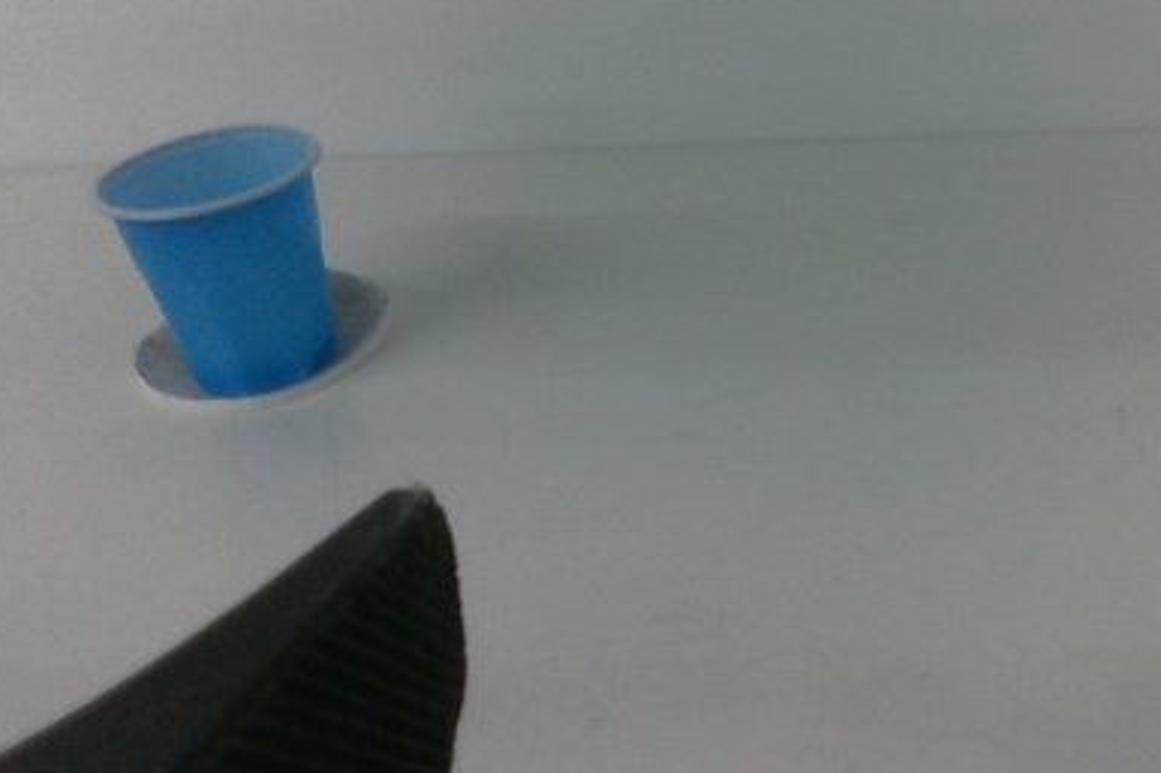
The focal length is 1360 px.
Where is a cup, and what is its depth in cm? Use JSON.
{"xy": [209, 227], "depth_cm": 43.9}
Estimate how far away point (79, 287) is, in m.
0.577
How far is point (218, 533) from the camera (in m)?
0.414
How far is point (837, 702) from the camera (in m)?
0.336
